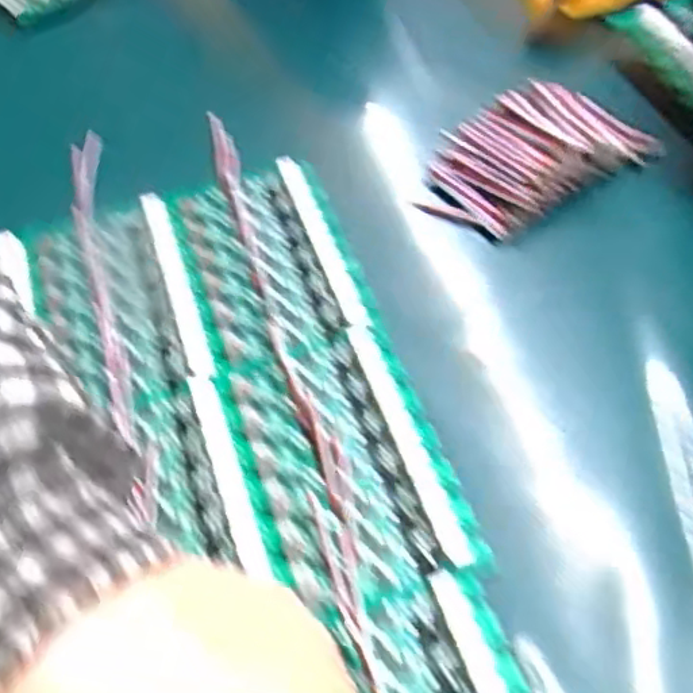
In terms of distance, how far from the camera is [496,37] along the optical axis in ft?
1.61

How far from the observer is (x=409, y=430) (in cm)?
27.1

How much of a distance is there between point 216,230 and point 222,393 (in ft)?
0.28

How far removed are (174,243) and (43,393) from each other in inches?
6.45

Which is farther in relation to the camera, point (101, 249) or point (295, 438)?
point (101, 249)

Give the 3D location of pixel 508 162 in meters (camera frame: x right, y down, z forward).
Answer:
(0.070, -0.079, 0.328)

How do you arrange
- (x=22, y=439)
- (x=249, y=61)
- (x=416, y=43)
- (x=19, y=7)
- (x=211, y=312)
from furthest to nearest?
(x=249, y=61) > (x=416, y=43) > (x=19, y=7) > (x=211, y=312) > (x=22, y=439)

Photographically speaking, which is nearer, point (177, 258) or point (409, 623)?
point (409, 623)

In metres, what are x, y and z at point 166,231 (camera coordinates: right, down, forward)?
(-0.078, -0.050, 0.333)

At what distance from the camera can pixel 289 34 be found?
23.81 inches

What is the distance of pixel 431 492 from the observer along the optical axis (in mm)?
260

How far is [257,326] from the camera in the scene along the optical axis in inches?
12.04

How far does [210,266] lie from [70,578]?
0.18 metres

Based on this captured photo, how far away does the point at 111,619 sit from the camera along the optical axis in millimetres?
157

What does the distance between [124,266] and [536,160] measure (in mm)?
181

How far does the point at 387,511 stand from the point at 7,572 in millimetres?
134

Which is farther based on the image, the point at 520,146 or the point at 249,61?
the point at 249,61

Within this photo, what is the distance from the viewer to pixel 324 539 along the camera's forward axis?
0.840 ft

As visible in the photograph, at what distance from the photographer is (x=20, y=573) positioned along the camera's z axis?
15.5 cm

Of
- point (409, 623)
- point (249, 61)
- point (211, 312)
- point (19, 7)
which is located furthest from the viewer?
point (249, 61)

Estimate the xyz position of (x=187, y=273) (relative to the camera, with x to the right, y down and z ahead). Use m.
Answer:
(-0.067, -0.031, 0.322)

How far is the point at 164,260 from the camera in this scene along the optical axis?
1.065ft

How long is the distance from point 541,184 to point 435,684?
20.0 cm
